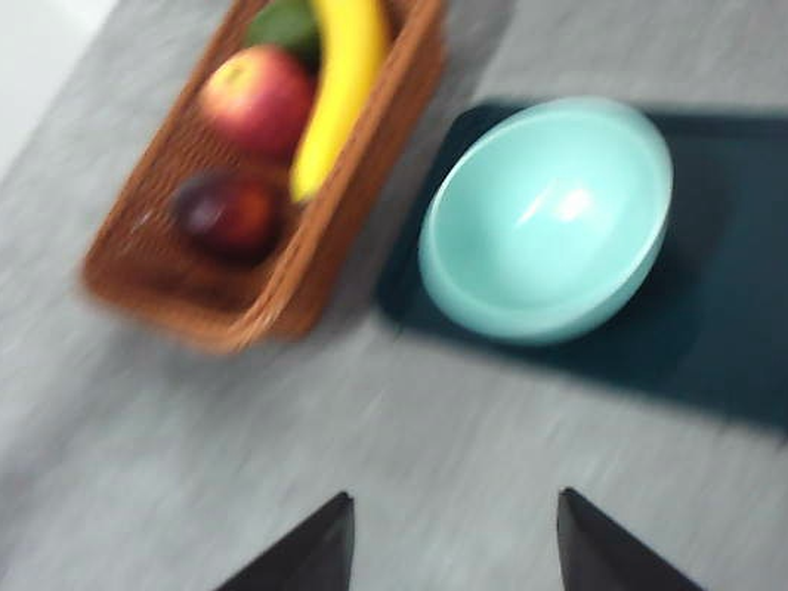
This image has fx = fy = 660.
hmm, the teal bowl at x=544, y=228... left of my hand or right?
right

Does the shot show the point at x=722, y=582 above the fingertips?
no

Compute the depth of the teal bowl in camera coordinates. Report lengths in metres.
0.376

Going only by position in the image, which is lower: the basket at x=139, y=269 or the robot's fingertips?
the robot's fingertips

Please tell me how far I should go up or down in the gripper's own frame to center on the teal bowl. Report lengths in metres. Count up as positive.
0.002

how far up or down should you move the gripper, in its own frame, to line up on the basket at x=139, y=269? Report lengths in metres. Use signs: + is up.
-0.046

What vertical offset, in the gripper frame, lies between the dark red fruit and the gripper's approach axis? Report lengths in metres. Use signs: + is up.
0.003

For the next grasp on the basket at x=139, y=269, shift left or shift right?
left

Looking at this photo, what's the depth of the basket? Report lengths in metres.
0.482

